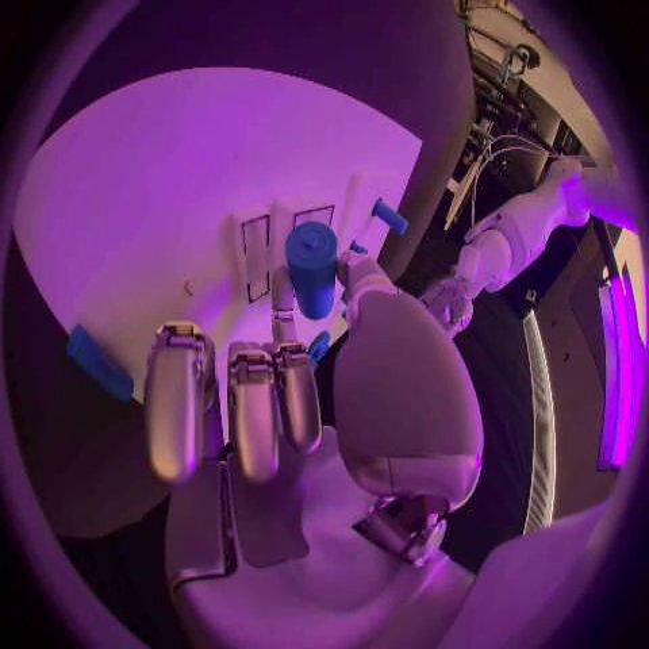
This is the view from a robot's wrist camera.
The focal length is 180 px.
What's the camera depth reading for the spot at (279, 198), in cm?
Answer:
11.2 cm
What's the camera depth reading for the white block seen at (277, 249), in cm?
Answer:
12.3 cm
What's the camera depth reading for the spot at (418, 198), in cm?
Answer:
32.8 cm
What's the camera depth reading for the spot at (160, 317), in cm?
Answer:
9.0 cm
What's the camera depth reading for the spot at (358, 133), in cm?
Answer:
12.1 cm
